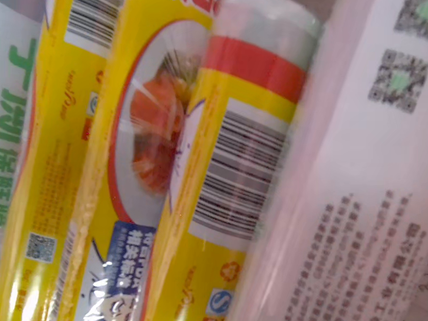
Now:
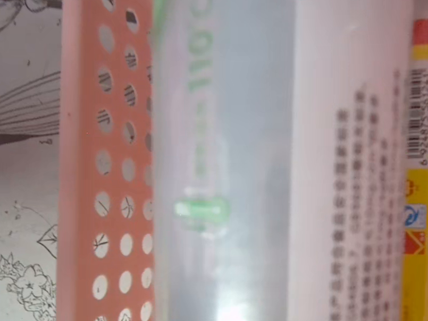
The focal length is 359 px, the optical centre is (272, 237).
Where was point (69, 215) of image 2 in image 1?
out of view
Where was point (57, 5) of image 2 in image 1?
out of view
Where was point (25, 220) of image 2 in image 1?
out of view
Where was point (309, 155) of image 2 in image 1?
moved
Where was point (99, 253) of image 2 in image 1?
out of view
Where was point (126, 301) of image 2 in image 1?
out of view
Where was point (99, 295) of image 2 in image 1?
out of view
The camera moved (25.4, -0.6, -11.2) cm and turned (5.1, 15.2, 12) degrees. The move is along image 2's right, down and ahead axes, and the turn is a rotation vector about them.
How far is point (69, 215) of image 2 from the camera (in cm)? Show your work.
Match in image 1: out of view, so can't triangulate
Depth by eye: about 12.5 cm
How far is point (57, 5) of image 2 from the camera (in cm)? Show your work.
Match in image 1: out of view, so can't triangulate
Depth by eye: about 21.9 cm
